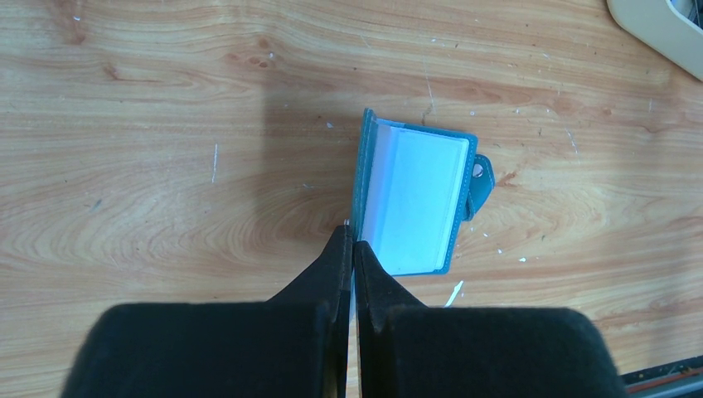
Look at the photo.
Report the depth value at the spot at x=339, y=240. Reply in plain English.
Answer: The image puts the spot at x=339, y=240 at a depth of 14.2 cm.
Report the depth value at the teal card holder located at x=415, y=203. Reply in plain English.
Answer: The image puts the teal card holder located at x=415, y=203 at a depth of 20.1 cm.
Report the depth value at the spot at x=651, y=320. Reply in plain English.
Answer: The image puts the spot at x=651, y=320 at a depth of 36.6 cm.
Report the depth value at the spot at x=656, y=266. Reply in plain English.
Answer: The image puts the spot at x=656, y=266 at a depth of 35.3 cm.
